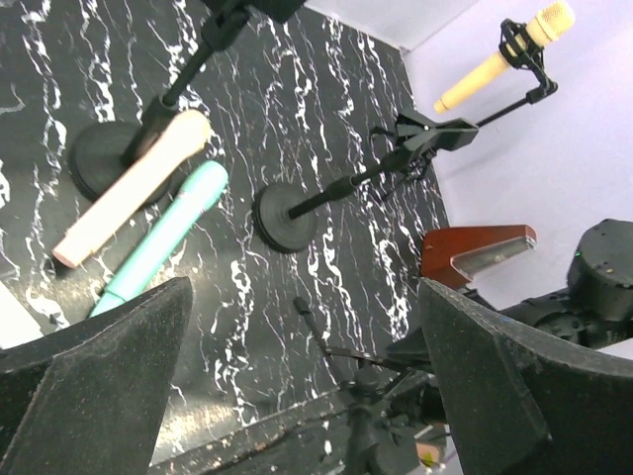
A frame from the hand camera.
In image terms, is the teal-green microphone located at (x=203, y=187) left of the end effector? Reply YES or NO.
YES
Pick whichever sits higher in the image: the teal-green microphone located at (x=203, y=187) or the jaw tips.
The teal-green microphone located at (x=203, y=187) is higher in the image.
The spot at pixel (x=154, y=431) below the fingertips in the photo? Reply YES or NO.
YES.
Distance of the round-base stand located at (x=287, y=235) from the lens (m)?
I'd say 0.560 m.
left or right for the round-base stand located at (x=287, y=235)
Left, judging by the image.
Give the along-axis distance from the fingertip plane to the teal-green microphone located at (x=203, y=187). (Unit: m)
I'd say 0.267 m.
